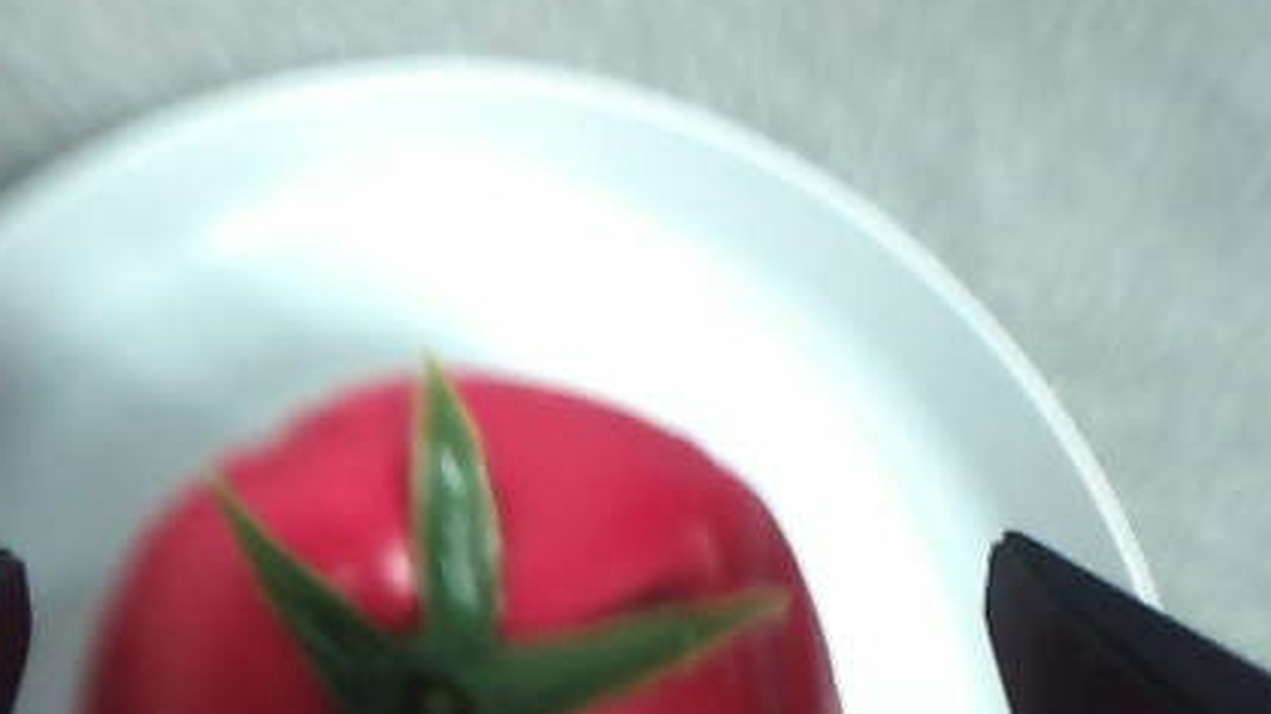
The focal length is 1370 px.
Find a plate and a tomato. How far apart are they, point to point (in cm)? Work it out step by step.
Plate: at (264, 246), depth ≈ 20.0 cm
Tomato: at (461, 694), depth ≈ 12.1 cm
Difference across the image ≈ 5.1 cm
Depth difference = 20.0 - 12.1 = 7.9 cm
Straight-line distance = √(difference across the image² + depth difference²) = √(5.1² + 7.9²) = 9.4 cm
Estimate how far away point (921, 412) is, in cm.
20.7
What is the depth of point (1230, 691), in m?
0.092
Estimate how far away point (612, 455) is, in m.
0.139
